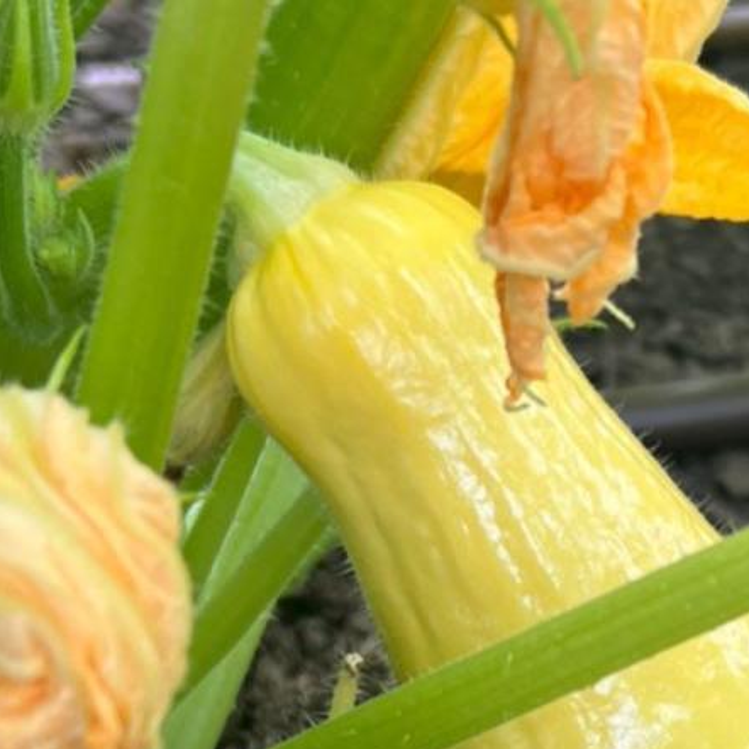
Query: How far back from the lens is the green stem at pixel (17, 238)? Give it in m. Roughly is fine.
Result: 0.47 metres.
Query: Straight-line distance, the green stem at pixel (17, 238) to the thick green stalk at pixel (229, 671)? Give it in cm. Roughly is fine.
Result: 13 centimetres.
